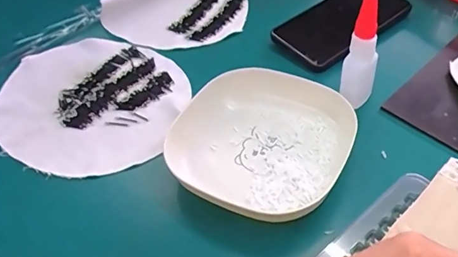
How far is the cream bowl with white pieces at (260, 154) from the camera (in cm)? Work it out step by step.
Edges: (183, 110), (339, 176)
Actual span ≈ 14.2 cm
Apparent span = √((339 - 183)² + (176 - 110)²) = 169 px
Focal length ≈ 440 px
Distance from the camera = focal length × actual span / apparent span = 440 × 14.2 / 169 = 37.0 cm
